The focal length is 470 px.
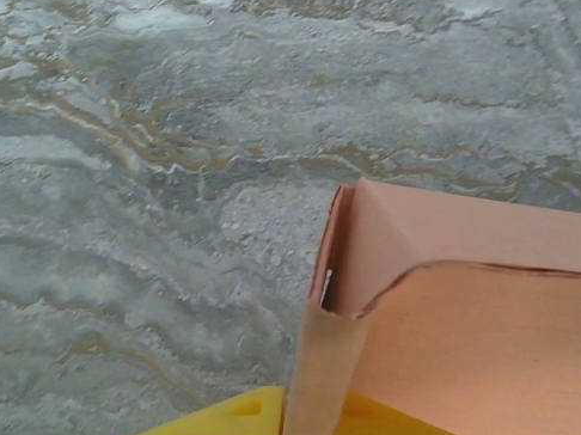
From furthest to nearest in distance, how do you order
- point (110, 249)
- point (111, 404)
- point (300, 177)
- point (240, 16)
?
point (240, 16) > point (300, 177) > point (110, 249) > point (111, 404)

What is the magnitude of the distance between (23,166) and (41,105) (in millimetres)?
28

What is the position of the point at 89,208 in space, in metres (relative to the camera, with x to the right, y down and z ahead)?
(-0.070, -0.003, 0.163)

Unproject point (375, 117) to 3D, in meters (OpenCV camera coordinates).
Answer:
(0.037, -0.043, 0.205)

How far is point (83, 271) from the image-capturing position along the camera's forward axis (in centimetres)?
15.3

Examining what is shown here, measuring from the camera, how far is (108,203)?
0.543 feet

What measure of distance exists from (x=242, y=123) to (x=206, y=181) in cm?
3.1

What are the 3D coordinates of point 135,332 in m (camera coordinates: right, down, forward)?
(-0.049, 0.037, 0.147)

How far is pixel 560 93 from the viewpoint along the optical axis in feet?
0.766

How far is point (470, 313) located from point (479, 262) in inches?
1.74

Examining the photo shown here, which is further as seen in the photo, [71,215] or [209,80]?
[209,80]

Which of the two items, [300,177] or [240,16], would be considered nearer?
[300,177]

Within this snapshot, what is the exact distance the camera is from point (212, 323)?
0.499 feet

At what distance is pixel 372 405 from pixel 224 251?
96 mm

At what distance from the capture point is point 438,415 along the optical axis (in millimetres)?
101

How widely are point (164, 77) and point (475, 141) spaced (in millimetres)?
137

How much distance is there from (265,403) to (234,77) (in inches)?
6.09

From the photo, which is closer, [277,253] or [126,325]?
[126,325]

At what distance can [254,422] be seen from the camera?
7.2cm

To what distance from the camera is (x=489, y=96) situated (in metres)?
0.224

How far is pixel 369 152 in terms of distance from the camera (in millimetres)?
196

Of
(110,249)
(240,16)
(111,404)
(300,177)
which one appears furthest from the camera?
(240,16)

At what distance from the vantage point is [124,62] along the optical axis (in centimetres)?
19.6
